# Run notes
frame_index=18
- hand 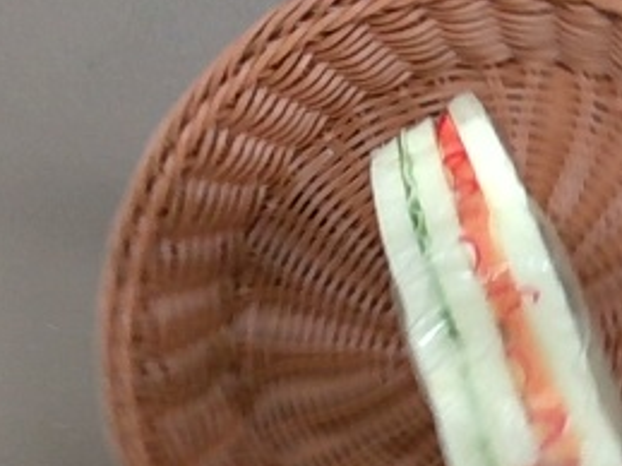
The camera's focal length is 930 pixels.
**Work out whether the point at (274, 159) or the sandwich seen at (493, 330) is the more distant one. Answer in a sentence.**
In terms of distance to the camera, between the point at (274, 159) and the sandwich seen at (493, 330) the larger belongs to the point at (274, 159).

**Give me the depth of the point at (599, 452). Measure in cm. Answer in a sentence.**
The z-distance from the camera to the point at (599, 452) is 24.8 cm.

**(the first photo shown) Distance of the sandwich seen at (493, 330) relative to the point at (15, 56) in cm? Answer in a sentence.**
distance from the point at (15, 56) to the sandwich seen at (493, 330) is roughly 23.1 cm

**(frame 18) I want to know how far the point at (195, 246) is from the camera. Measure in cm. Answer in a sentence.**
The range from the camera to the point at (195, 246) is 35.8 cm.

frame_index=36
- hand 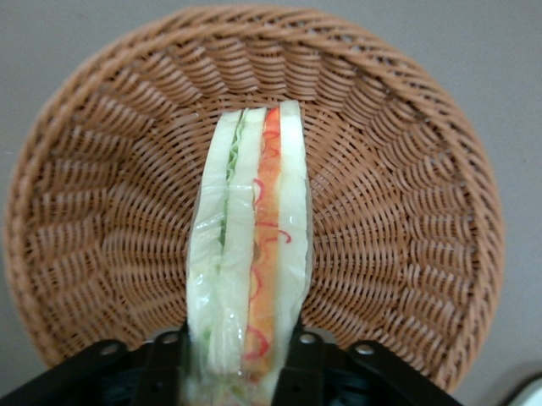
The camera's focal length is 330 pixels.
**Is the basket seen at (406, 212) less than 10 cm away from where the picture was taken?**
no

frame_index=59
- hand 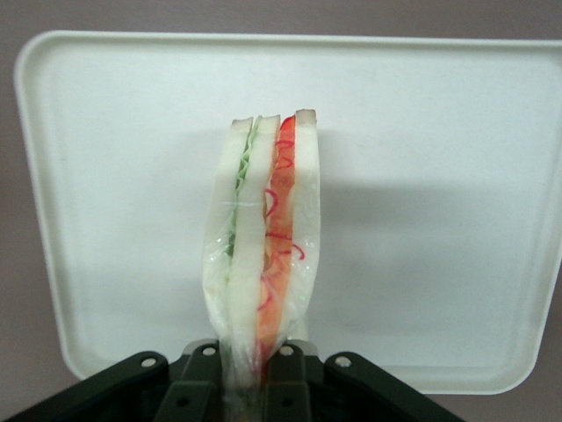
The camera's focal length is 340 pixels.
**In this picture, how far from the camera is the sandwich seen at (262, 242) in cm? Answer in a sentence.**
The distance between the camera and the sandwich seen at (262, 242) comes out to 12.5 cm.

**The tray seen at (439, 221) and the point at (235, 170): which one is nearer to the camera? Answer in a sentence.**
Between the tray seen at (439, 221) and the point at (235, 170), the one closer to the camera is the point at (235, 170).

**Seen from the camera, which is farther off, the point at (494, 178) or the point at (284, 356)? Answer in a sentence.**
Checking the point at (494, 178) against the point at (284, 356), the farther from the camera turns out to be the point at (494, 178).

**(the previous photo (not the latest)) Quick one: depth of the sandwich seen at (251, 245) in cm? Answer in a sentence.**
The estimated depth of the sandwich seen at (251, 245) from the camera is 14.1 cm.

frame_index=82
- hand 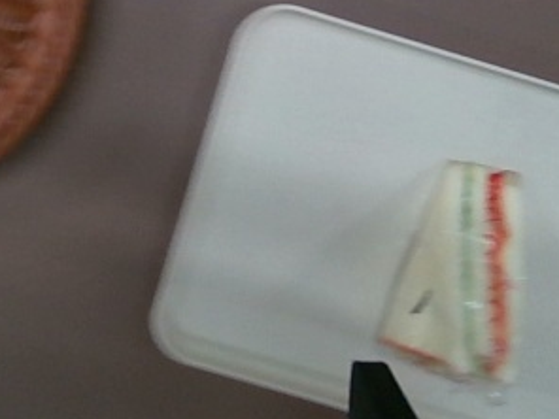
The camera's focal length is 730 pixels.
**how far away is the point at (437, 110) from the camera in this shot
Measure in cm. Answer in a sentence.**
From the lens, the point at (437, 110) is about 50.3 cm away.

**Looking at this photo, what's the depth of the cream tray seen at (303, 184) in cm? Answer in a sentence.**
The cream tray seen at (303, 184) appears at a camera distance of 51.4 cm.

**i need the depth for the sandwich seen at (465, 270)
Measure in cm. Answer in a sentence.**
From the viewpoint of this photo, the sandwich seen at (465, 270) is 53.4 cm away.

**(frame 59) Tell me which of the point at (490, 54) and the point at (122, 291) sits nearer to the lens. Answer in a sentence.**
Of the point at (490, 54) and the point at (122, 291), nearest the camera position is the point at (490, 54).

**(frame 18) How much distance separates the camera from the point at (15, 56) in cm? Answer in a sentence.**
From where the picture was taken, the point at (15, 56) is about 39.9 cm away.

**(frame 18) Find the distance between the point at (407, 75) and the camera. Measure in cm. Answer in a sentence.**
The point at (407, 75) appears at a camera distance of 35.1 cm.

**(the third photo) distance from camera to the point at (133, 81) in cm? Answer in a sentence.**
The image puts the point at (133, 81) at a depth of 22.7 cm.

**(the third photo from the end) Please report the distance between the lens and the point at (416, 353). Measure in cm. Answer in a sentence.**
The estimated depth of the point at (416, 353) from the camera is 21.6 cm.

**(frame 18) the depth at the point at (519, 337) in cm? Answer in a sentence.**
The point at (519, 337) sits 26.8 cm from the camera.

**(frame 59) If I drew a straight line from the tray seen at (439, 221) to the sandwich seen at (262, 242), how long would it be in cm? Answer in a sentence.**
The distance of the tray seen at (439, 221) from the sandwich seen at (262, 242) is about 17.5 cm.

